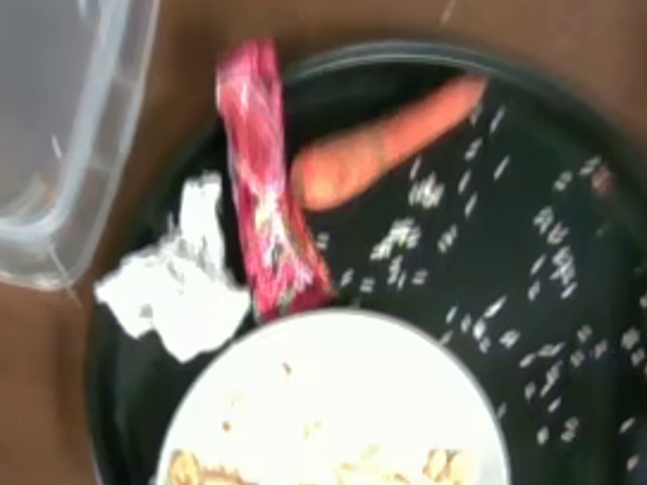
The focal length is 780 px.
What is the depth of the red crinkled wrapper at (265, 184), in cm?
38.7
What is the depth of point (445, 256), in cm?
43.1
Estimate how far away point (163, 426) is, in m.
0.392
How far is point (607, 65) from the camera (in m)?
0.466
